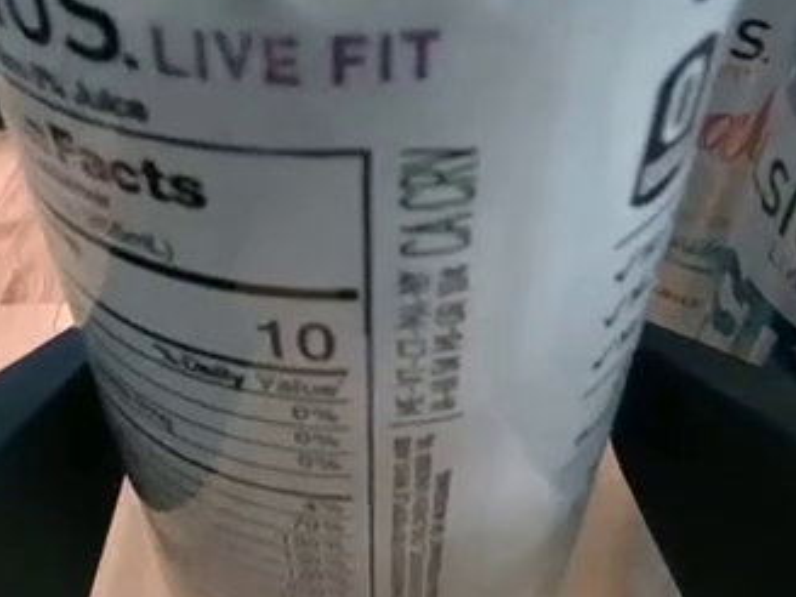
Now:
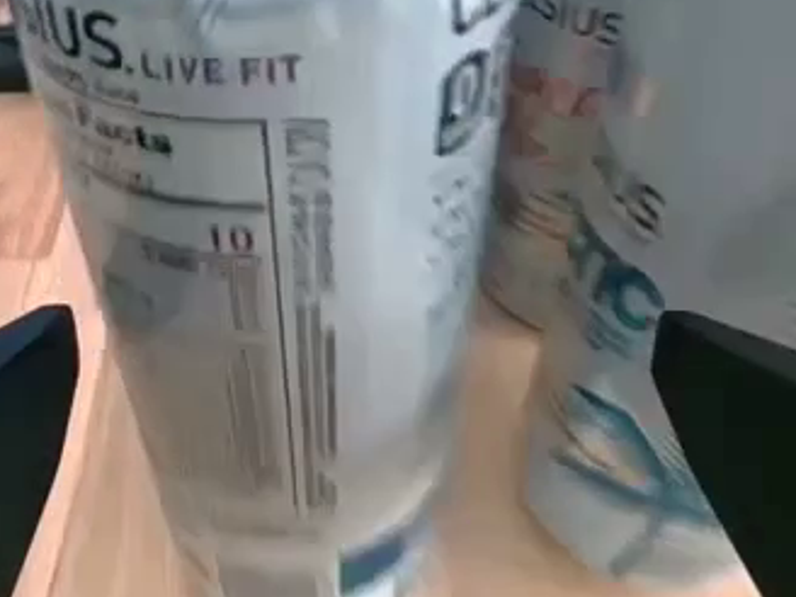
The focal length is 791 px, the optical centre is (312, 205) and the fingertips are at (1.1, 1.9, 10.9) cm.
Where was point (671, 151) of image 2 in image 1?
out of view
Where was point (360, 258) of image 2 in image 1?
[503, 369]
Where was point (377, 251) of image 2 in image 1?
[530, 357]
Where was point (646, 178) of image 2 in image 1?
out of view
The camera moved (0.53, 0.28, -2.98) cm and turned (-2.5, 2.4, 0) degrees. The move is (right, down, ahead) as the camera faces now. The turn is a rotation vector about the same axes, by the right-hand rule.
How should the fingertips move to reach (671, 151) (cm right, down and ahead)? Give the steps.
Match in image 1: out of view, so can't triangulate
Depth by eye ≈ 11.0 cm
Right of the camera = (x − centre x) × depth ÷ focal length = (671 − 312) × 11.0 ÷ 791 = 5.0 cm
Down from the camera = (y − centre y) × depth ÷ focal length = (151 − 205) × 11.0 ÷ 791 = -0.8 cm
Offset = (right, down, depth) − fingertips = (5.0, -0.8, 11.0) − (1.1, 1.9, 10.9) = (3.9, -2.7, 0.1) cm
Between the fingers? no
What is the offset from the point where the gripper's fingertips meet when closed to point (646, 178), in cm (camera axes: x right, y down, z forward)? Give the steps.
Match in image 1: out of view, so can't triangulate
Depth by eye ≈ 11.5 cm
Right of the camera = (x − centre x) × depth ÷ focal length = (646 − 312) × 11.5 ÷ 791 = 4.9 cm
Down from the camera = (y − centre y) × depth ÷ focal length = (178 − 205) × 11.5 ÷ 791 = -0.4 cm
Offset = (right, down, depth) − fingertips = (4.9, -0.4, 11.5) − (1.1, 1.9, 10.9) = (3.8, -2.3, 0.6) cm
Between the fingers? no
